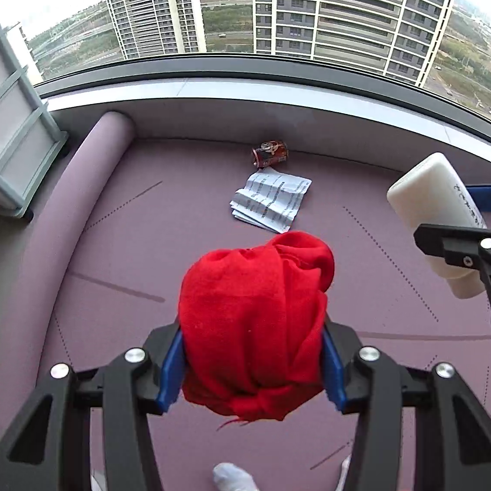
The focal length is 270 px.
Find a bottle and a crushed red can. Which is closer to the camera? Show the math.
Bottle: pixel (438, 218), depth ≈ 11.7 cm
Crushed red can: pixel (271, 153), depth ≈ 68.4 cm
Comparison: 11.7 < 68.4
Answer: bottle
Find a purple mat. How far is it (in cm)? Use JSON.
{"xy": [147, 261], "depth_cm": 61.6}
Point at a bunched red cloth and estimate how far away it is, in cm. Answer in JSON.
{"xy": [255, 326], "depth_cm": 8.8}
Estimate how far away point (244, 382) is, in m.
0.086
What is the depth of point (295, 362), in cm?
8.6
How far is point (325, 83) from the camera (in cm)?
63.4
